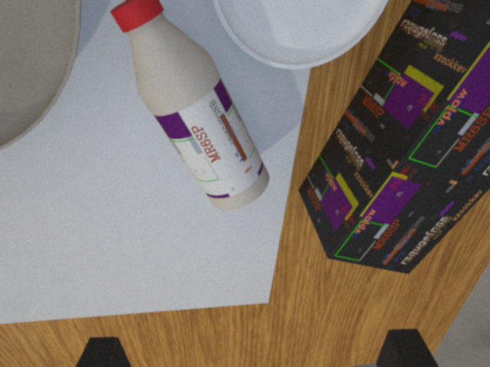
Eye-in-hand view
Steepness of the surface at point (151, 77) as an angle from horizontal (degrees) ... 34°
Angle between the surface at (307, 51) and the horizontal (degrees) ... 26°
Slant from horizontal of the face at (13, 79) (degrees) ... 20°
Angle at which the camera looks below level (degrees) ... 53°
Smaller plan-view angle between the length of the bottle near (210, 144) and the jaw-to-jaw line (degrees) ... 68°
